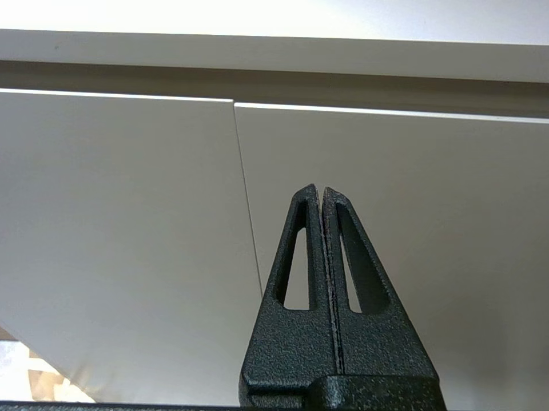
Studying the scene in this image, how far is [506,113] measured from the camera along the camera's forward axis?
24.3 centimetres

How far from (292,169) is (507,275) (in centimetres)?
23.6

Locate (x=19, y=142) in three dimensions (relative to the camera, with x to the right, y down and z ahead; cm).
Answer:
(-21.8, -5.4, 32.5)

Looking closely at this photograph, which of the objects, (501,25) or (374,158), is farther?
(374,158)

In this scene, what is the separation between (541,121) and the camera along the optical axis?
0.23m

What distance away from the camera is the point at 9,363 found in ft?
3.48

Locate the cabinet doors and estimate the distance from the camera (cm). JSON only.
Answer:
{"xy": [95, 200], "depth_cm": 36.3}

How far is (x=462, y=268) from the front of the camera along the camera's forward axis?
1.138 feet

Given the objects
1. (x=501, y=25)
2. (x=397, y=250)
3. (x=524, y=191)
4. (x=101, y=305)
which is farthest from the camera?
(x=101, y=305)

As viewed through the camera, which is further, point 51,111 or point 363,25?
point 51,111

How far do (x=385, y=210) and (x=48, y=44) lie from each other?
0.28 metres

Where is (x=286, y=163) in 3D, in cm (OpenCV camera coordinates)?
(0.9, -3.3, 29.3)

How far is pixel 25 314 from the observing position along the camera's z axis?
597 mm

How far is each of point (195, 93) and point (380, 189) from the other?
0.520ft

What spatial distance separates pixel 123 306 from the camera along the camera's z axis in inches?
20.62

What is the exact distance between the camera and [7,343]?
43.10 inches

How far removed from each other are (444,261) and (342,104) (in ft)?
0.62

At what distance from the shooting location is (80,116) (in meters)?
0.29
